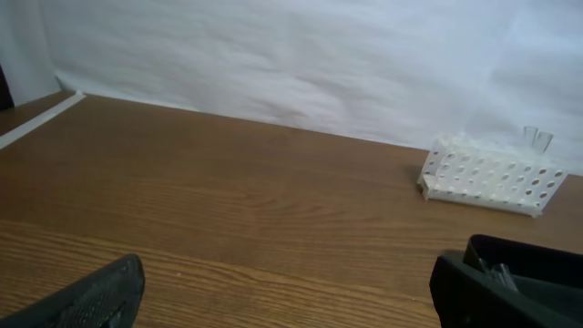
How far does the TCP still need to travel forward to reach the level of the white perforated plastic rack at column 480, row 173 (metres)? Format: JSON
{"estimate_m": 0.330}
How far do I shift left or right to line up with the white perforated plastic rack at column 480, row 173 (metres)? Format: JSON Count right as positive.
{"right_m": 0.269}
